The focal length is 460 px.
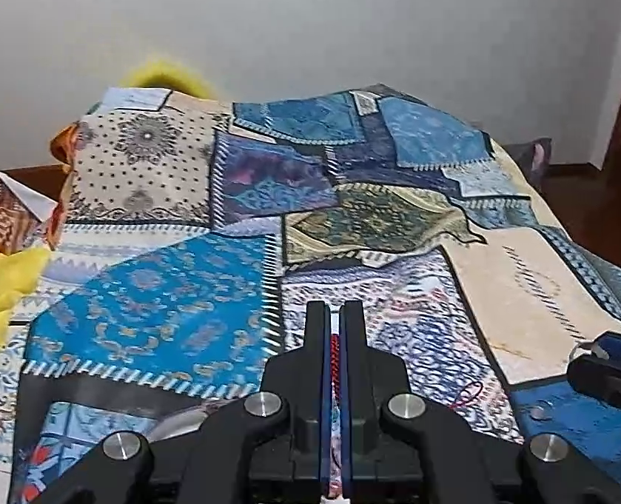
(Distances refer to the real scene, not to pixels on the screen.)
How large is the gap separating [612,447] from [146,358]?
0.35 meters

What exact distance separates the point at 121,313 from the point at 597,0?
2.22 m

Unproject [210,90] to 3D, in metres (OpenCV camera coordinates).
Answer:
(-0.349, -0.545, 1.465)

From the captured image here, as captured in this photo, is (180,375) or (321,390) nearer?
(321,390)

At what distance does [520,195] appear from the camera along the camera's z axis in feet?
2.35

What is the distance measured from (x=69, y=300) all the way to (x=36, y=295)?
0.16 metres

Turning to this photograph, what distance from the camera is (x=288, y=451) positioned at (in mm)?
77

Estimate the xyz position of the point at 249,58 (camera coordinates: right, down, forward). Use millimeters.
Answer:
(-213, -648, 1434)

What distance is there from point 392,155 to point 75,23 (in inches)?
45.26

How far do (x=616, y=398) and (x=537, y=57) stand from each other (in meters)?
1.96

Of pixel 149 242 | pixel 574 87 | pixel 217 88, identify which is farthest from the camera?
pixel 574 87

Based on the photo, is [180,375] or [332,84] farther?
[332,84]

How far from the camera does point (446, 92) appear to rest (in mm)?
1677

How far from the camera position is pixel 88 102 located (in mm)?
1375

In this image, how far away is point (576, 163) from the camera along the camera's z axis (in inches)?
82.41

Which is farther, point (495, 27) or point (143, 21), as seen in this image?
point (495, 27)

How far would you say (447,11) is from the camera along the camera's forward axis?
1467 millimetres

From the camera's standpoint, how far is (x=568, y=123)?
75.43 inches

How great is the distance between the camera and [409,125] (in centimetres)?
84.9

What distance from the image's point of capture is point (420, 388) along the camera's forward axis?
29.7 centimetres

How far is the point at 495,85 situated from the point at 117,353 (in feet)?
5.99

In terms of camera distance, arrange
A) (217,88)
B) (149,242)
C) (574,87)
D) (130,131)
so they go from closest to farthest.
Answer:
(149,242) → (130,131) → (217,88) → (574,87)

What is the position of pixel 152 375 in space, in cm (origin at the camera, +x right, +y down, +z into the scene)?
(-12.4, 9.9, 33.5)
